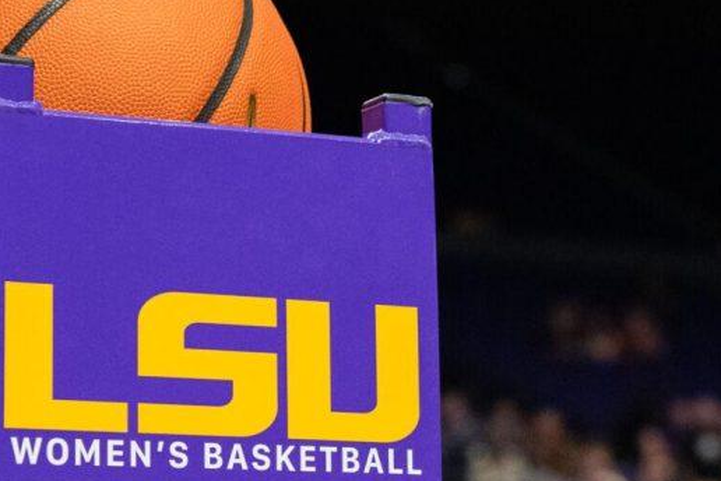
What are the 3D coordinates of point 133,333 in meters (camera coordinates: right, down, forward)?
(-0.19, 0.08, 1.91)

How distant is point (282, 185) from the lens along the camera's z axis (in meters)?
1.99

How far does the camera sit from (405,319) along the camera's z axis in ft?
6.63

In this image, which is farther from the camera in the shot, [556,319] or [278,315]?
[556,319]

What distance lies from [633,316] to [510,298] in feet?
3.80

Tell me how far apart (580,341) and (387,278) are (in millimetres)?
15411

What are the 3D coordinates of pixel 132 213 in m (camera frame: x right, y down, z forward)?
(-0.19, -0.02, 1.92)

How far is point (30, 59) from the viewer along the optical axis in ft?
6.45

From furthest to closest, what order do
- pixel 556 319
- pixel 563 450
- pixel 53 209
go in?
pixel 556 319 → pixel 563 450 → pixel 53 209

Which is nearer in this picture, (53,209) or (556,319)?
(53,209)

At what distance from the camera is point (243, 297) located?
1954 millimetres

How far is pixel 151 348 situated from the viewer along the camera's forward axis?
1.91 metres

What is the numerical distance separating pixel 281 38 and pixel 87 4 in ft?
0.83

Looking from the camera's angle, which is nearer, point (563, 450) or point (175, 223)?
point (175, 223)

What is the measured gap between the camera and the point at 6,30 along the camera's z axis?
7.29 feet

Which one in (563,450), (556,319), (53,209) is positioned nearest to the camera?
(53,209)

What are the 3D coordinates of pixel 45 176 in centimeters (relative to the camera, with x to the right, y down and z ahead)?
(-26, -5, 190)

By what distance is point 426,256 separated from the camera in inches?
80.8

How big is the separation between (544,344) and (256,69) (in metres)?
15.3

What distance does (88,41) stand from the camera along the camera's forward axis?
2197mm

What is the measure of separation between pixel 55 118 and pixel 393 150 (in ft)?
1.03

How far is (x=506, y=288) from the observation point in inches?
720

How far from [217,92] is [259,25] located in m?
0.13
